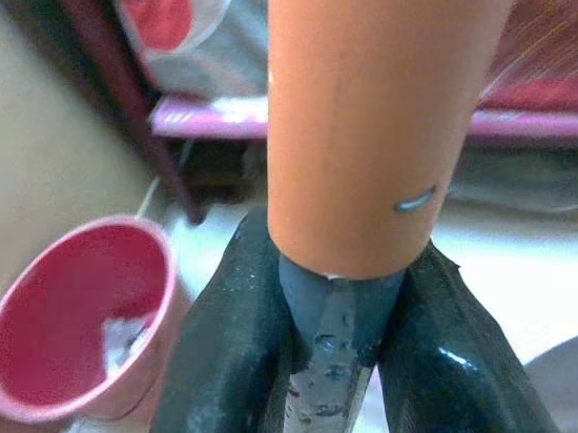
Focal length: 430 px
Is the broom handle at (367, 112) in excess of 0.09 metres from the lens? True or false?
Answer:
False
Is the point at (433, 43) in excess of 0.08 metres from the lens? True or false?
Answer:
False
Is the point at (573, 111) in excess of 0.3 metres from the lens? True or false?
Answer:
True
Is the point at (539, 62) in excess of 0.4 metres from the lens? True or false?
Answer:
True
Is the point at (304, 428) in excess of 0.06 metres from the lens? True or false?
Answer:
True
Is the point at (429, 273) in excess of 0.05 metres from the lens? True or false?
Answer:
True
